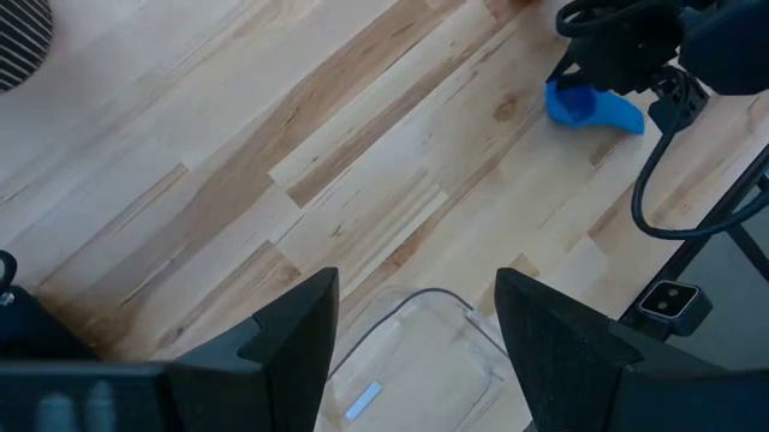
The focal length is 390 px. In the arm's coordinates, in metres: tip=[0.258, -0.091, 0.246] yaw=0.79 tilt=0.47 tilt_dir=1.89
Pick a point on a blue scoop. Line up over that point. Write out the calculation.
Blue scoop: at (583, 107)
Going straight down, the gripper lands at: (337, 258)
Gap right in the picture ~ 0.249 m
Gap up in the picture ~ 0.154 m
Picture right, in the arm's axes = (cos(yaw), sin(yaw)) = (cos(0.79), sin(0.79)) = (0.704, 0.710)
Picture up, in the arm's axes = (-sin(yaw), cos(yaw)) = (-0.710, 0.704)
Move = gap right * picture right + gap up * picture up = 0.249 * (0.704, 0.710) + 0.154 * (-0.710, 0.704) = (0.066, 0.285) m
Goal = tip + move = (0.258, -0.091) + (0.066, 0.285) = (0.324, 0.194) m
Length of the move = sqrt(0.066**2 + 0.285**2) = 0.293 m
Lined up before moving (within 0.02 m)? 0.293 >= 0.02, so no
